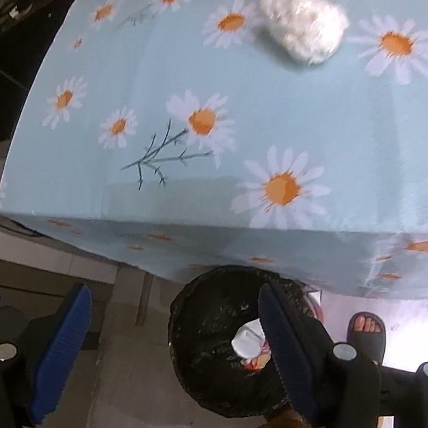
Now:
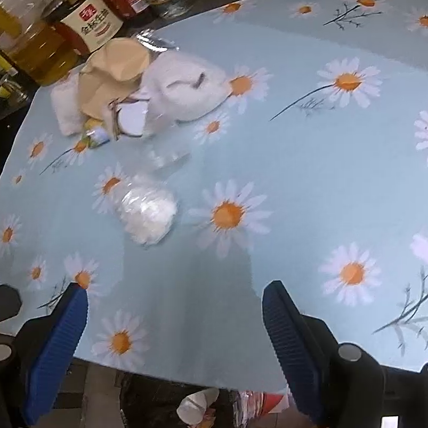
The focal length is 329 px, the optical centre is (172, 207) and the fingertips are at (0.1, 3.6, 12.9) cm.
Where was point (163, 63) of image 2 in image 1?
out of view
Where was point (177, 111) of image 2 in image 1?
out of view
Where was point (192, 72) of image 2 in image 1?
out of view
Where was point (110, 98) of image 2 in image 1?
out of view
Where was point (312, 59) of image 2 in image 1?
out of view
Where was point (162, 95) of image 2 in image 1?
out of view
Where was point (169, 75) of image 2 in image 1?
out of view
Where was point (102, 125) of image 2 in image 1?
out of view
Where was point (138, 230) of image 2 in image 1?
[309, 38]
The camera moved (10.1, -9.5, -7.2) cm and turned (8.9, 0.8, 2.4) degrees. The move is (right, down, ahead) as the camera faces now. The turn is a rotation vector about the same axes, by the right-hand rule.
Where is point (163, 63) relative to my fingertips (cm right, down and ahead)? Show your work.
In image 1: out of view, so can't triangulate
Depth by eye ≈ 26.7 cm
Right of the camera ≈ -0.7 cm
Down from the camera ≈ -12.6 cm
Offset = (right, down, depth) − fingertips = (-0.7, -12.6, 26.7) − (0.1, 3.6, 12.9) = (-0.8, -16.2, 13.8) cm
Between the fingers? no
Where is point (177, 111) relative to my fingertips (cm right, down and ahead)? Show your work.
In image 1: out of view, so can't triangulate
Depth by eye ≈ 27.1 cm
Right of the camera ≈ 0.5 cm
Down from the camera ≈ -8.2 cm
Offset = (right, down, depth) − fingertips = (0.5, -8.2, 27.1) − (0.1, 3.6, 12.9) = (0.4, -11.8, 14.2) cm
Between the fingers? no
